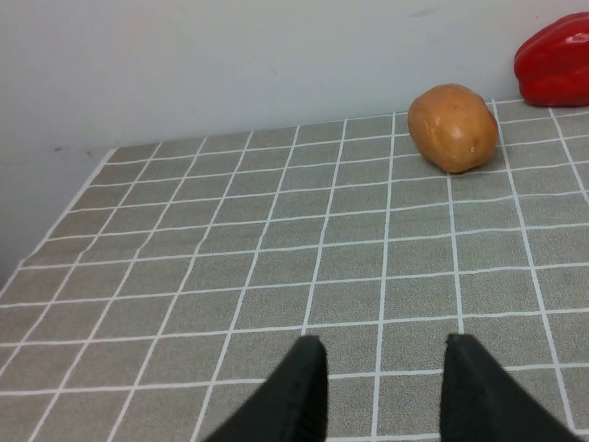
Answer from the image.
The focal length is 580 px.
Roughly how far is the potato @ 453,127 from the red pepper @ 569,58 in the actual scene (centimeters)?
14.3 cm
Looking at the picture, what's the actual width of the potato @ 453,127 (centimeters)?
6.3 cm
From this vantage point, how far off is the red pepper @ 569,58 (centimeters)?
50.0 cm
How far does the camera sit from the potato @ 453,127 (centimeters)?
43.8 cm
